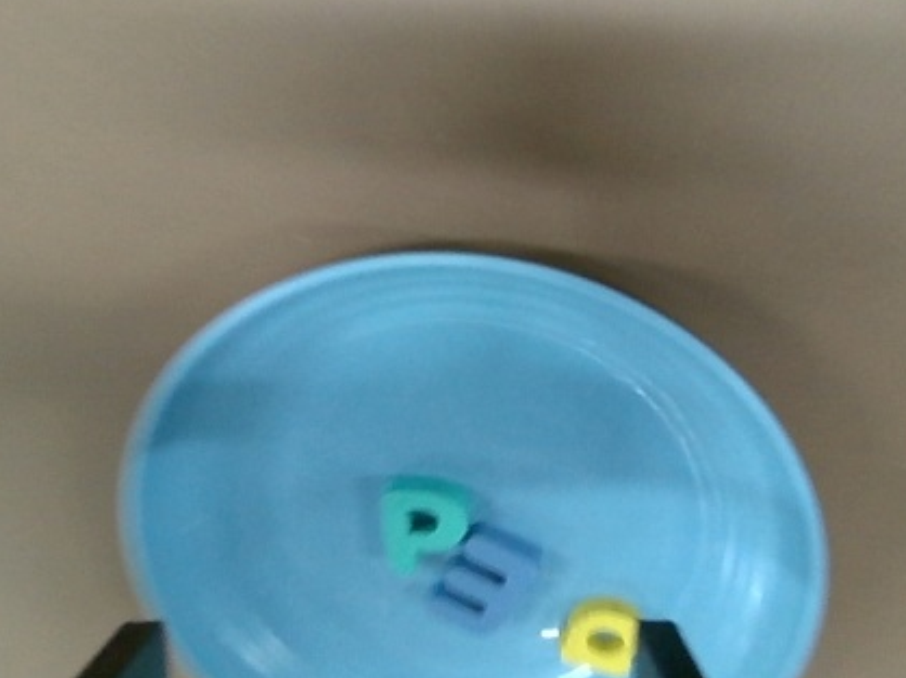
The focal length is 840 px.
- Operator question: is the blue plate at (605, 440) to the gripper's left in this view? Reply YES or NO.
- NO.
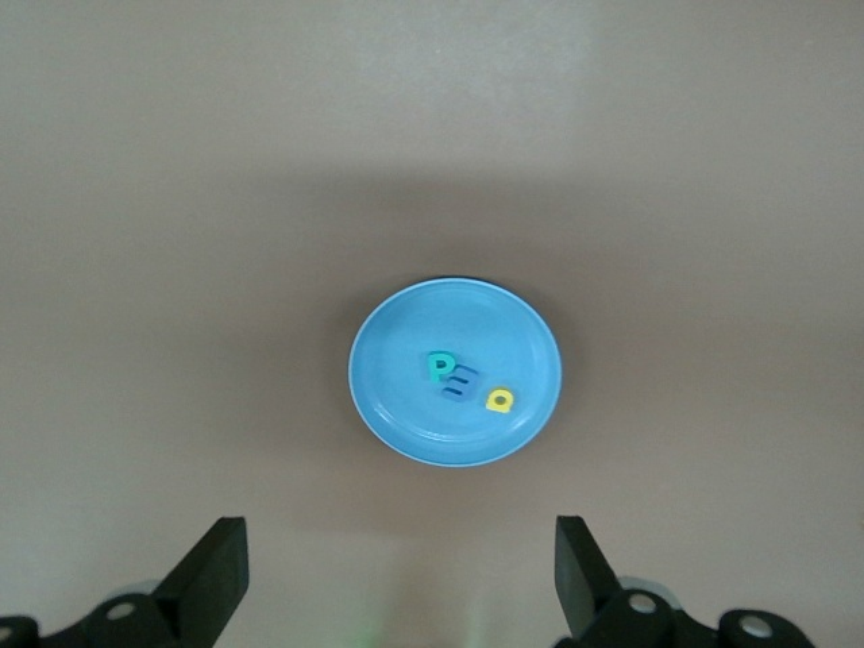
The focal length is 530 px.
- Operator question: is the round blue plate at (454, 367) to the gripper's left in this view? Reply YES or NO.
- NO.
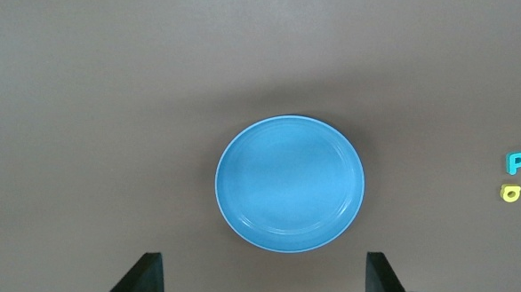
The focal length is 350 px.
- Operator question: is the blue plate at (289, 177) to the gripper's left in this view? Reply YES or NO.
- NO.
